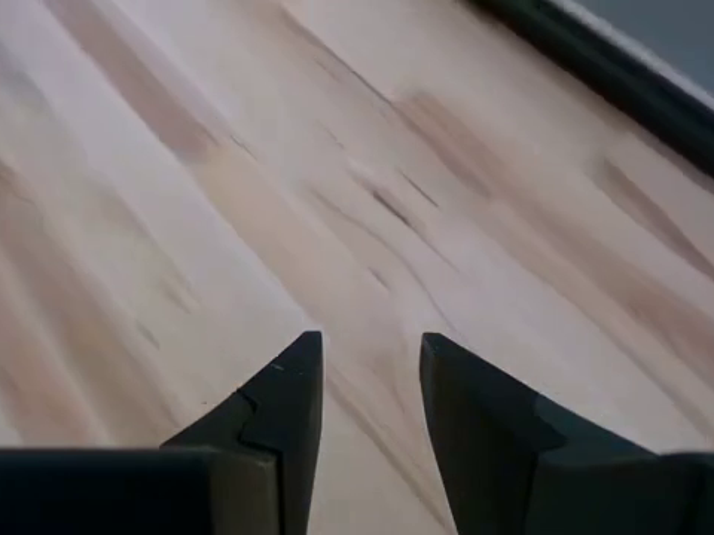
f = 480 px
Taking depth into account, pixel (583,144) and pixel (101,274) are 0.312 m apart.
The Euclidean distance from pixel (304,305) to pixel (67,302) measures 0.151 m.
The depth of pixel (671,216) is 0.289 m.
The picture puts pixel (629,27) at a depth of 0.331 m.
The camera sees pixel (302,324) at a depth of 0.280 m.
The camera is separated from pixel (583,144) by 0.306 m.
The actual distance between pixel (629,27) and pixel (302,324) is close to 0.291 m.
